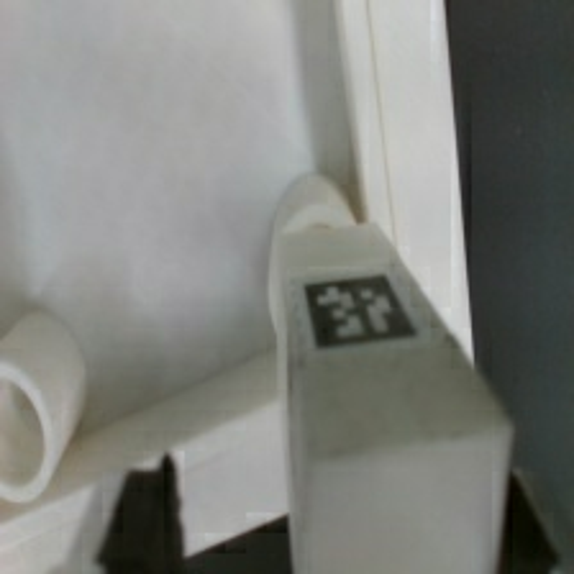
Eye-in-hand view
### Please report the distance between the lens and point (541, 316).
0.166 meters.

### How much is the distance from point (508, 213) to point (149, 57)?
0.138 meters.

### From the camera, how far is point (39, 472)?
0.148 meters.

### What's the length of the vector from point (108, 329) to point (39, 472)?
0.037 meters.

